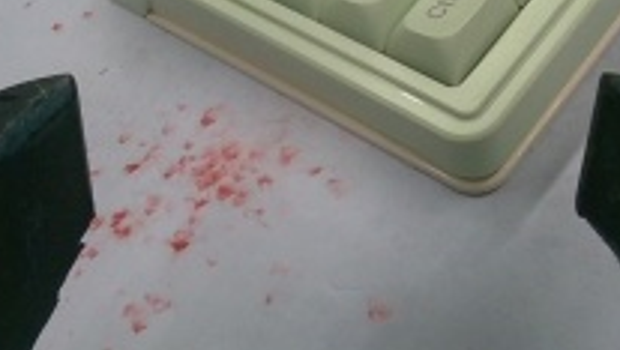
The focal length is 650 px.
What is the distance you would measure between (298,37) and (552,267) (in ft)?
0.24

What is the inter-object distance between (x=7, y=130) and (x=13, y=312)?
2.3 cm

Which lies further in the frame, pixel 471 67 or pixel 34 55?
pixel 34 55

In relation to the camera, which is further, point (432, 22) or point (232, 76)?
point (232, 76)

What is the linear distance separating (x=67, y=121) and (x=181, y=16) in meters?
0.09

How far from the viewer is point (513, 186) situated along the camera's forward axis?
0.446ft

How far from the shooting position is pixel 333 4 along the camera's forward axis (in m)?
0.14

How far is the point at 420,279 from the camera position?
5.24 inches

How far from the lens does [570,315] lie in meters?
0.12

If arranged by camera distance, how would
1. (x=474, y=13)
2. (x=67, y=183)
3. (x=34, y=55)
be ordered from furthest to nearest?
(x=34, y=55) → (x=474, y=13) → (x=67, y=183)

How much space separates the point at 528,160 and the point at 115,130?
0.368 ft

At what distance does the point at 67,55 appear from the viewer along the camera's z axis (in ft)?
0.69

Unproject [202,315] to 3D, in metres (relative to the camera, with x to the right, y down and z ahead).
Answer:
(-0.024, 0.031, 0.146)

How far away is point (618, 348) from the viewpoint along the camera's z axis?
115mm

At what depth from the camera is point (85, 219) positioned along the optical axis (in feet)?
0.33

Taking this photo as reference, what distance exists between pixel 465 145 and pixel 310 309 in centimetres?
4.7

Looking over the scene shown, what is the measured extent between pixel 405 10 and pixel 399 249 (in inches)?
1.98

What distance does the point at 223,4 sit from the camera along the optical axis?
0.16 metres

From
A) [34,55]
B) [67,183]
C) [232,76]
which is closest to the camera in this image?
[67,183]

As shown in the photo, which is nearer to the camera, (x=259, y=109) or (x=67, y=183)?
(x=67, y=183)

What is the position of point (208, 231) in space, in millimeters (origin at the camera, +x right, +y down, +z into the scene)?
(-24, 14, 156)

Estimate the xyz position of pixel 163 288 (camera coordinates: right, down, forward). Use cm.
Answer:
(-3.4, 2.6, 15.3)

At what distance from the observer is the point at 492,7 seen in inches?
5.01
